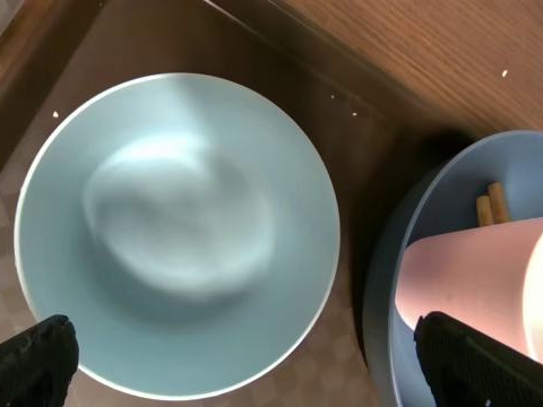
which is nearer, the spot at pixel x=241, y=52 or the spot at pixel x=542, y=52 spot at pixel x=241, y=52
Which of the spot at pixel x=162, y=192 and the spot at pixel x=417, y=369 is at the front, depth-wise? spot at pixel x=162, y=192
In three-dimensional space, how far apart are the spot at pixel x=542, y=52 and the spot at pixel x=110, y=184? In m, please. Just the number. 0.334
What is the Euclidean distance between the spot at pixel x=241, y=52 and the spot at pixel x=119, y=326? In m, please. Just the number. 0.149
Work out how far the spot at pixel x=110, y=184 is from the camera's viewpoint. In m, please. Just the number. 0.162
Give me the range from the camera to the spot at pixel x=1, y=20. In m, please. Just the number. 0.144
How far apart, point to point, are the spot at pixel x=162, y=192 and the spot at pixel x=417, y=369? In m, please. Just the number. 0.179
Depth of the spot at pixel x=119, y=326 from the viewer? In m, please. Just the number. 0.148
